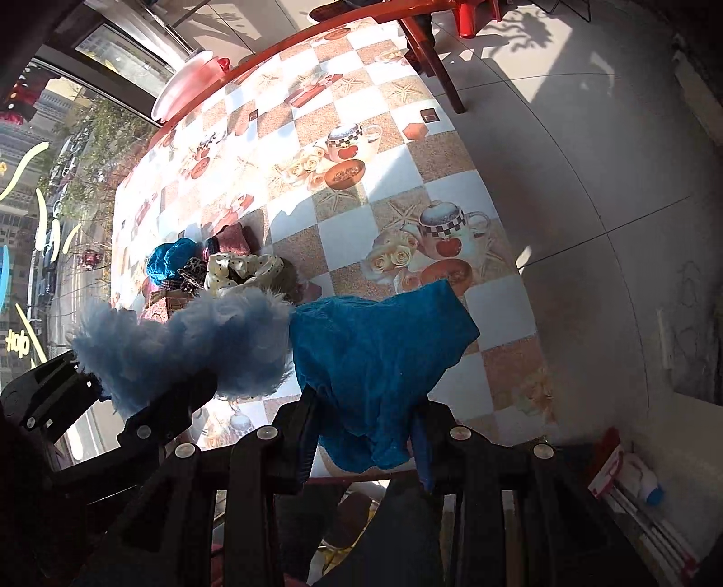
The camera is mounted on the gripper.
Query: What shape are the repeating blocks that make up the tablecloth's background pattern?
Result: Squares
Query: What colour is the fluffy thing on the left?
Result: Pale greyish blue
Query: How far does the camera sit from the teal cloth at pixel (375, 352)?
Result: 9.9 centimeters, roughly.
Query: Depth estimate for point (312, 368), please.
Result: Close to 10.6 centimeters.
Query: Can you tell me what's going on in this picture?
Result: Black grippers hold a piece of fabric and a fluffy item over a table with a patterned cover, beside a sunny window.
